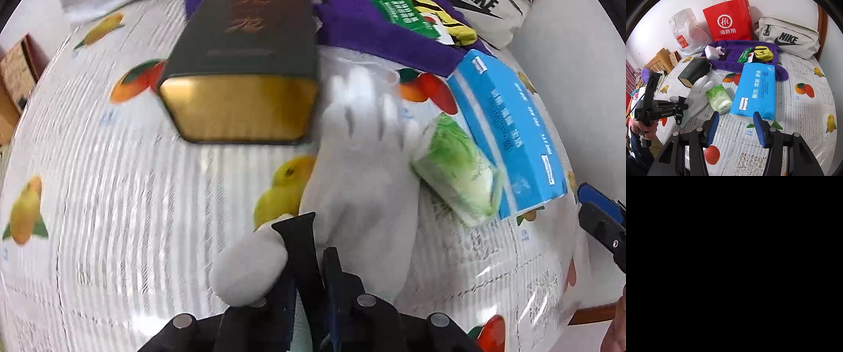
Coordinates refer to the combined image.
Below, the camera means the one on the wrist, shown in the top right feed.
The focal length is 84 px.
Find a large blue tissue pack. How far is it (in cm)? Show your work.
Pixel: (756, 89)
Edge pixels: (737, 87), (775, 93)
Apparent size = sqrt((775 - 737)**2 + (93 - 87)**2) = 38 px
True size ~ 8.3 cm
Distance from the camera = focal length * true size / apparent size = 84 * 8.3 / 38 = 18.3 cm
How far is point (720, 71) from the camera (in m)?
0.31
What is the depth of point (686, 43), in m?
0.37
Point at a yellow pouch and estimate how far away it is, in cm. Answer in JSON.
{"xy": [763, 54], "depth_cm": 29.0}
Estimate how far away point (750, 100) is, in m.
0.16
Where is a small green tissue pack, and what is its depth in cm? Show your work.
Pixel: (719, 99)
Edge pixels: (710, 105), (728, 94)
Apparent size = sqrt((728 - 710)**2 + (105 - 94)**2) = 21 px
True size ~ 5.4 cm
Distance from the camera = focal length * true size / apparent size = 84 * 5.4 / 21 = 21.6 cm
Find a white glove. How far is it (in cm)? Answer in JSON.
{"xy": [699, 92], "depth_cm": 24.4}
